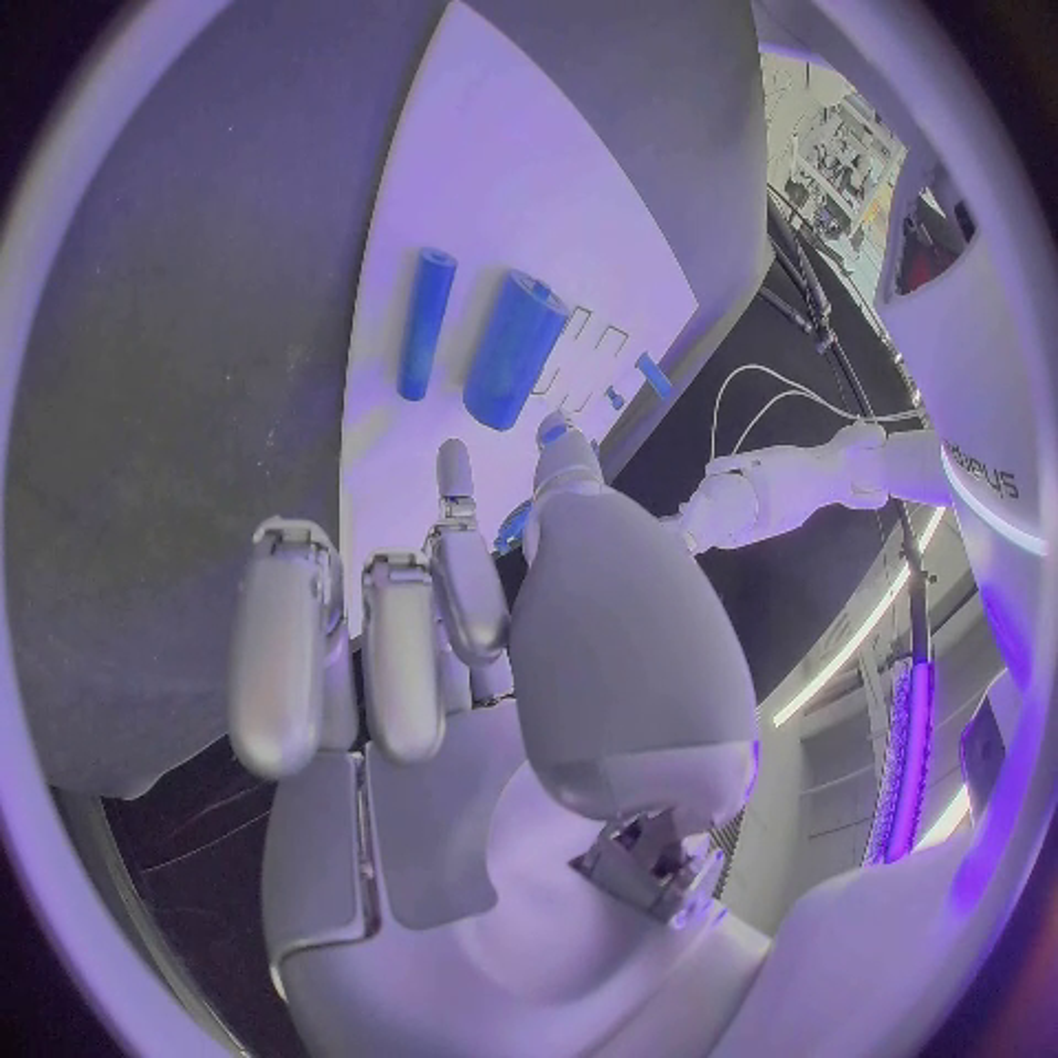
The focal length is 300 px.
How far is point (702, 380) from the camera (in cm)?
64.8
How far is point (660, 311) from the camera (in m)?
0.239
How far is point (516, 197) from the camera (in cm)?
8.9
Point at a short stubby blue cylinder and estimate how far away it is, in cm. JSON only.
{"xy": [435, 270], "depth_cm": 8.5}
